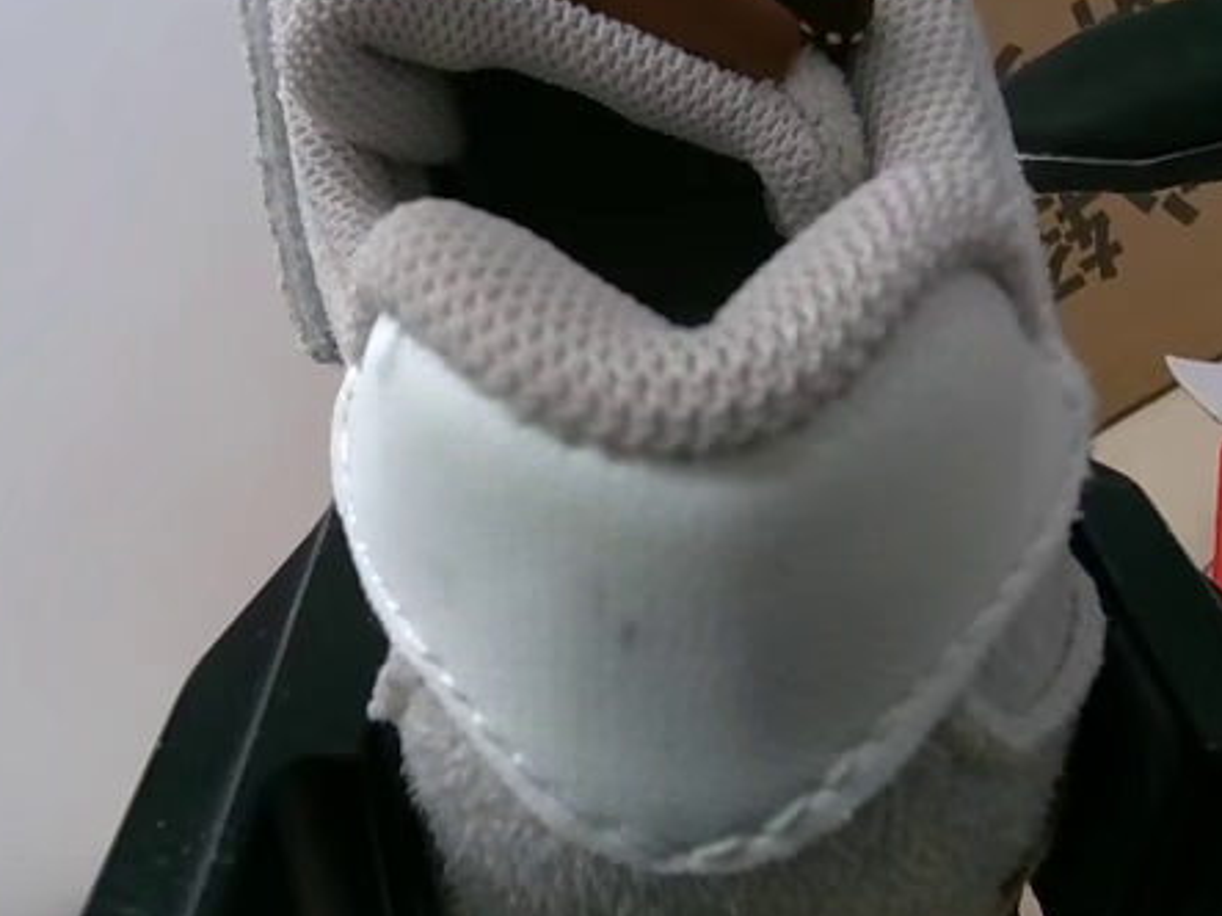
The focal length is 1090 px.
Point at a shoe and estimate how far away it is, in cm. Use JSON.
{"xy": [726, 462], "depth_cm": 5.4}
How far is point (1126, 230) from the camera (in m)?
0.451
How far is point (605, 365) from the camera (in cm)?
5.4
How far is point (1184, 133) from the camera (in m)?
0.147
